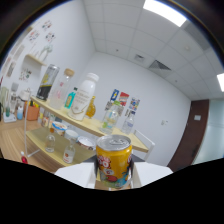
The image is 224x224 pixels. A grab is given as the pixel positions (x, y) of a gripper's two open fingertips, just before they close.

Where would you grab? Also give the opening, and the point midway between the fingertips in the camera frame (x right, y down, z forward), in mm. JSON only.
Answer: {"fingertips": [[64, 144], [77, 150]], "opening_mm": 49, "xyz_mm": [-137, 117, 249]}

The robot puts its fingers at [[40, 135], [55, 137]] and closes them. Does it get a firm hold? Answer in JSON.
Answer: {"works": false, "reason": "misses"}

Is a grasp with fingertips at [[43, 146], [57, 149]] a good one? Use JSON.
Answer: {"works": false, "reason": "misses"}

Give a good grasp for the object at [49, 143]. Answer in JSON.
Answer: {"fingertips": [[42, 142], [57, 142]]}

